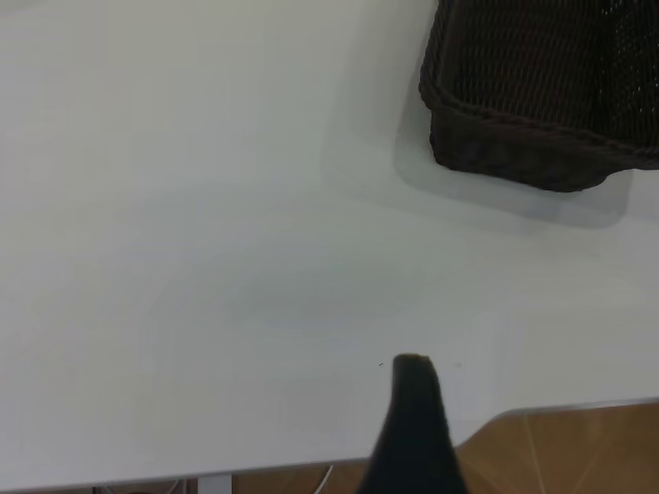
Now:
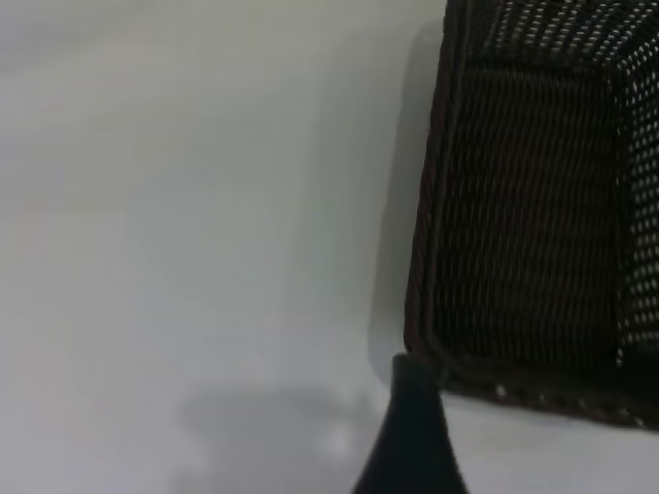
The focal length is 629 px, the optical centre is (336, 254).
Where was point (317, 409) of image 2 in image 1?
[351, 193]
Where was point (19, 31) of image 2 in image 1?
out of view
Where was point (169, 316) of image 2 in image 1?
[241, 121]
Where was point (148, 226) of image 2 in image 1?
[232, 63]
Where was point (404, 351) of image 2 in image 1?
[424, 161]
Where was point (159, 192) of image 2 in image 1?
[243, 42]
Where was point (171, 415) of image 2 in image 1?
[235, 185]
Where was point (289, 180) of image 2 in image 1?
[344, 43]
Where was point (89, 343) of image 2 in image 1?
[178, 132]
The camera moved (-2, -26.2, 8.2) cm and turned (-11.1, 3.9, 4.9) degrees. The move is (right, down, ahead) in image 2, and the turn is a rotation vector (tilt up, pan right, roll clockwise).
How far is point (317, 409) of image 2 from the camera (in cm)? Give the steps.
Match in image 1: (351, 193)
Lens distortion: small
Corrected for the turn = (351, 193) rotated by (11.1, -3.9, -4.9) degrees = (297, 67)
Shift in y = 67 - 409 = -342 px
Pixels from centre = 67 - 254 = -187 px
Depth = (focal length × move down - pixels from centre × move ahead) / shift = (629 × (-26.2) - (-187) × 8.2) / (-342) = (-16479.8 - (-1533.4)) / (-342) = -14946.4 / (-342) = 43.7 cm
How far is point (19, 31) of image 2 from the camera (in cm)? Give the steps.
Match in image 1: out of view, so can't triangulate
Estimated depth ≈ 50.3 cm
